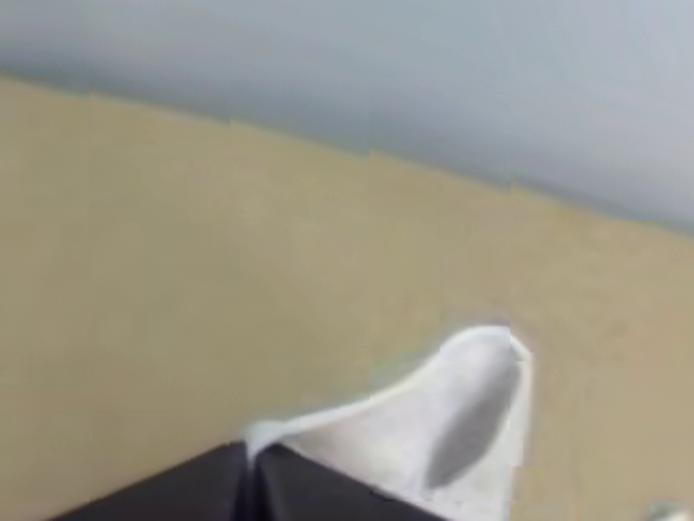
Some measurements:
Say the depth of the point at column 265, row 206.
499 millimeters
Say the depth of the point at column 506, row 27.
528 millimeters
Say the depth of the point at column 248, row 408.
422 millimeters
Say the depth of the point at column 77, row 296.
405 millimeters
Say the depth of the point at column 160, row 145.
484 millimeters
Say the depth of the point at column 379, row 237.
535 millimeters
